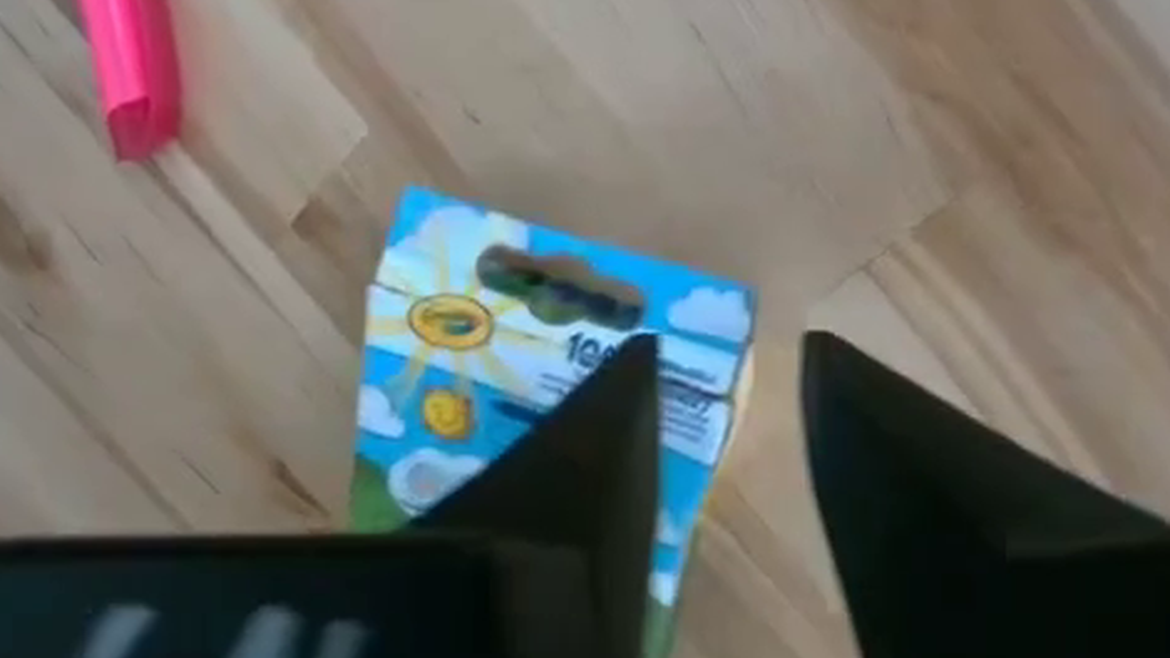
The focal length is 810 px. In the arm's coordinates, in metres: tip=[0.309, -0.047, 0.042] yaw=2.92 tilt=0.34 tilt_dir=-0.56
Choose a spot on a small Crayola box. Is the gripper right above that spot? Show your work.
Small Crayola box: pixel (507, 301)
Spot straight below the gripper: (751, 344)
Gap right in the picture ≈ -0.038 m
Gap up in the picture ≈ 0.003 m
Picture right, in the arm's axes = (cos(yaw), sin(yaw)) = (cos(2.92), sin(2.92)) = (-0.976, 0.220)
Picture up, in the arm's axes = (-sin(yaw), cos(yaw)) = (-0.220, -0.976)
Move = gap right × picture right + gap up × picture up = -0.038 × (-0.976, 0.220) + 0.003 × (-0.220, -0.976) = (0.036, -0.011) m
New position = tip + move = (0.309, -0.047) + (0.036, -0.011) = (0.345, -0.058) m
Length of the move = √(0.036² + (-0.011)²) = 0.038 m
Lined up (within 0.02 m)? 0.038 ≥ 0.02, so no
